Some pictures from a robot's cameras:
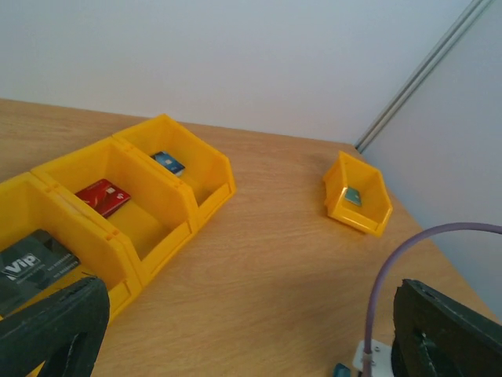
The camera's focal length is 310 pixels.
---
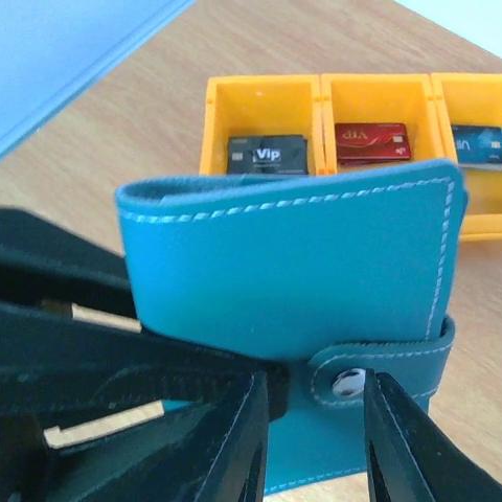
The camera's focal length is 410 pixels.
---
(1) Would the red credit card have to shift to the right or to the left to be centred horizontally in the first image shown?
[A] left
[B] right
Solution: [B] right
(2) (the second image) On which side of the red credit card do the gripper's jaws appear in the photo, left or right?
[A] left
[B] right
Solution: [A] left
